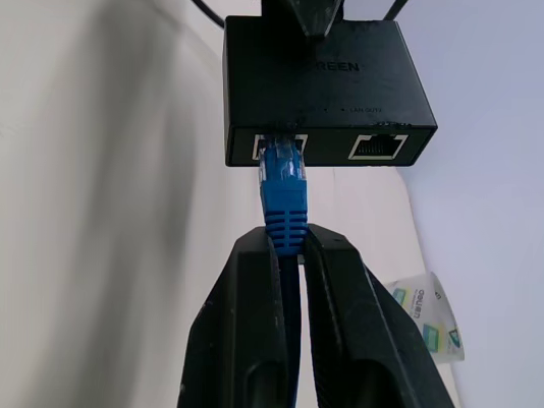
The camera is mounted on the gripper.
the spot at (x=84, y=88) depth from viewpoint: 18 centimeters
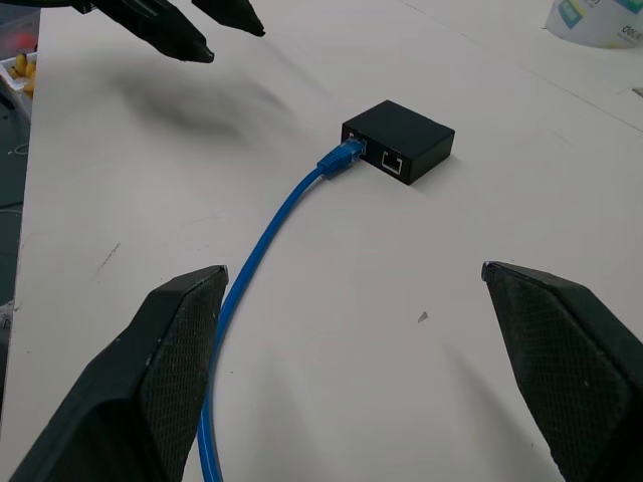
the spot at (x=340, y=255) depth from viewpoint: 20 centimeters
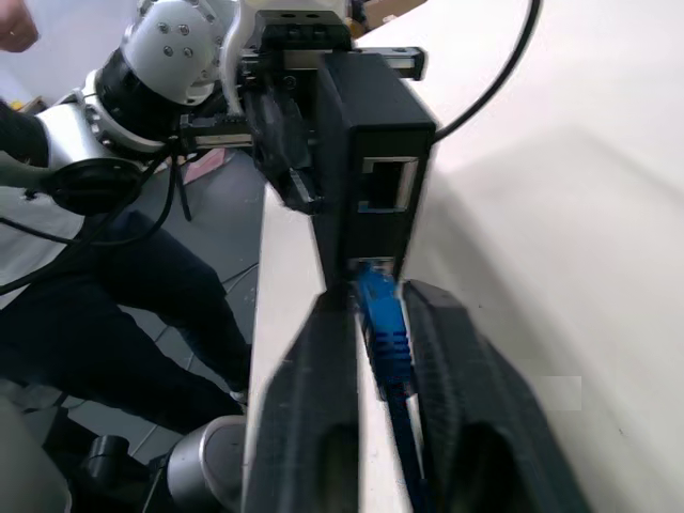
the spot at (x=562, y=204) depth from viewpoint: 23 centimeters
